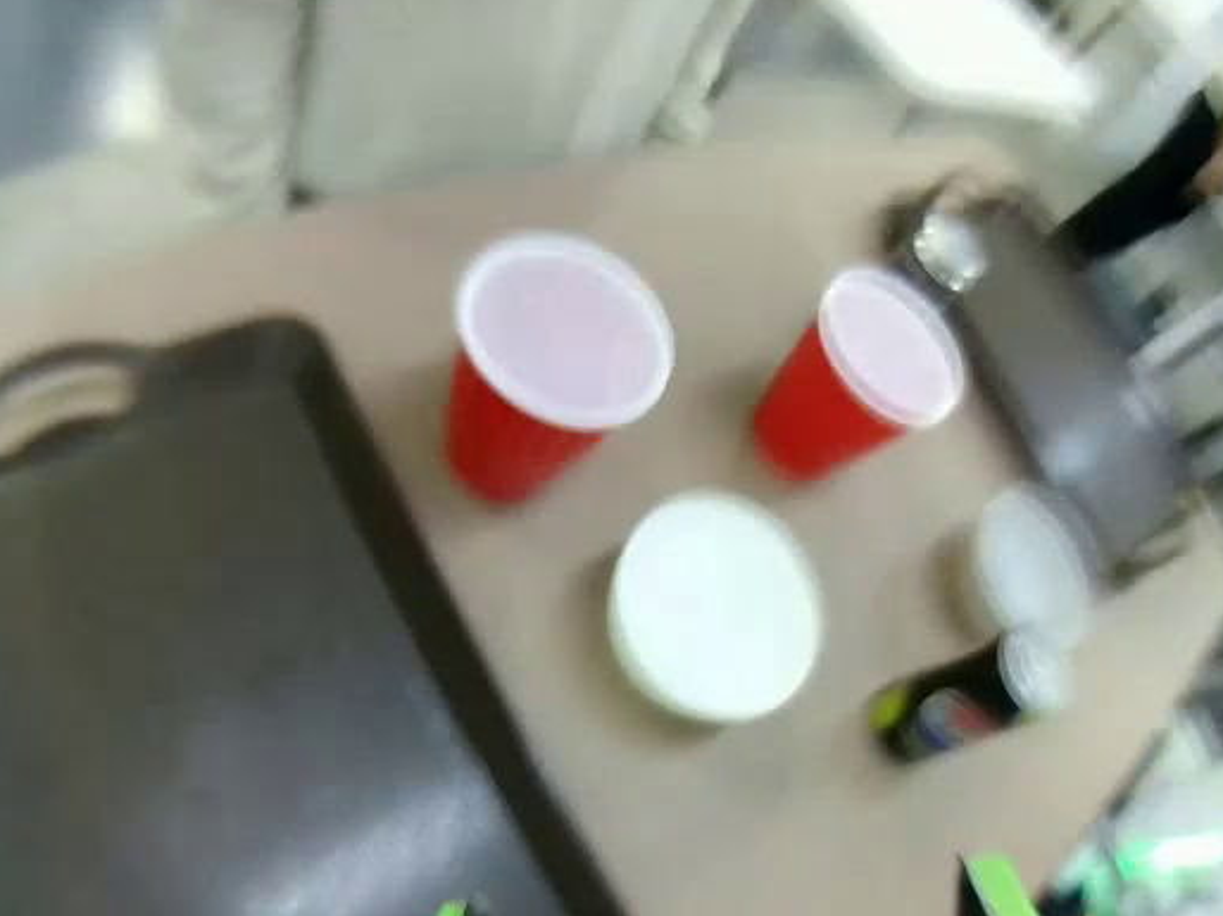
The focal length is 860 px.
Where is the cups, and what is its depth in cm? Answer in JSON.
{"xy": [555, 369], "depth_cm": 39.4}
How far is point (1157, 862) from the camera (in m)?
0.769
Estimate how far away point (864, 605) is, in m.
0.533
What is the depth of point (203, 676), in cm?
33.6
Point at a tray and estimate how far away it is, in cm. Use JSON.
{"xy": [158, 703], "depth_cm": 32.2}
